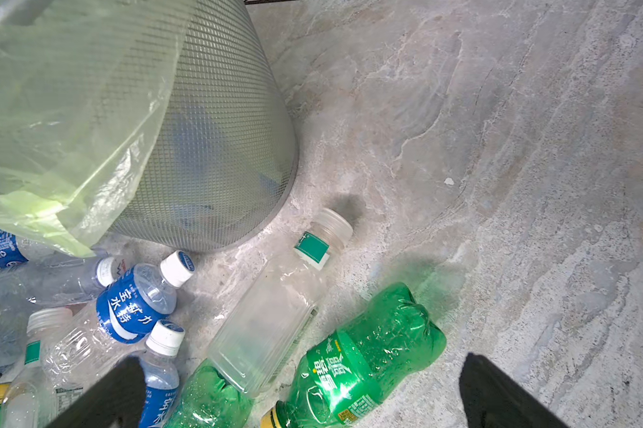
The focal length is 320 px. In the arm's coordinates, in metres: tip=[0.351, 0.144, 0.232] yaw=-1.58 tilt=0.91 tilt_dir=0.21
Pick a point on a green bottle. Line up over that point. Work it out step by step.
Green bottle: at (391, 343)
Spot straight below the gripper: (356, 353)
Gap right in the picture ≈ 0.026 m
Gap up in the picture ≈ 0.006 m
Picture right, in the arm's axes = (cos(yaw), sin(yaw)) = (cos(-1.58), sin(-1.58)) = (-0.009, -1.000)
Picture up, in the arm's axes = (-sin(yaw), cos(yaw)) = (1.000, -0.009)
Move = gap right × picture right + gap up × picture up = 0.026 × (-0.009, -1.000) + 0.006 × (1.000, -0.009) = (0.006, -0.026) m
Goal = tip + move = (0.351, 0.144) + (0.006, -0.026) = (0.357, 0.118) m
Distance to move = √(0.006² + (-0.026)²) = 0.027 m
Lined up to begin with (within 0.02 m)? 0.027 ≥ 0.02, so no
